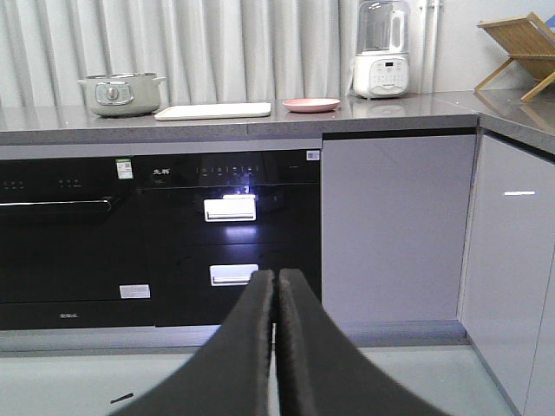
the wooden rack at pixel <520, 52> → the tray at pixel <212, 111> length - 1.2 m
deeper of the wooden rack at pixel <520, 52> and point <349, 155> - the wooden rack at pixel <520, 52>
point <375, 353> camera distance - 1.5 m
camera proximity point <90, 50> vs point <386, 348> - point <386, 348>
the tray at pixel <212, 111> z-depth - 1.5 m
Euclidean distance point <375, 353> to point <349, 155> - 0.7 m
